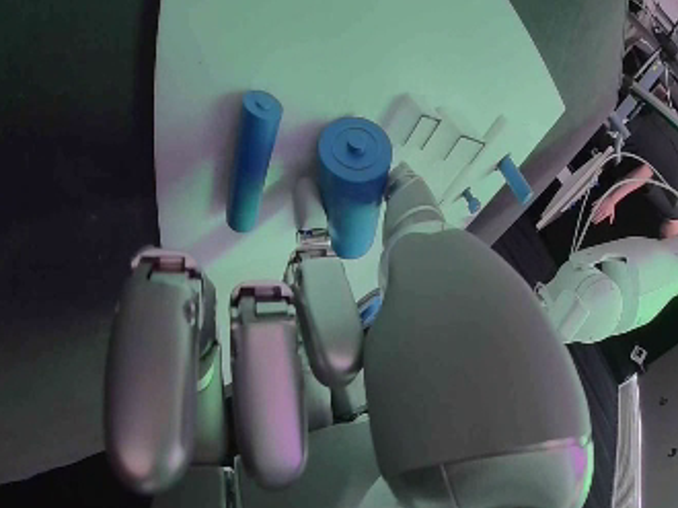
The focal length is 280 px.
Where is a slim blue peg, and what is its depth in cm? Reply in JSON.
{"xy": [251, 159], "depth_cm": 8.9}
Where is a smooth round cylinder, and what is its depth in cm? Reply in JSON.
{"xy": [352, 182], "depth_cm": 10.8}
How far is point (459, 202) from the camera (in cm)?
28.1
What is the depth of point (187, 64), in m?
0.065
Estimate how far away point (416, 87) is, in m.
0.131
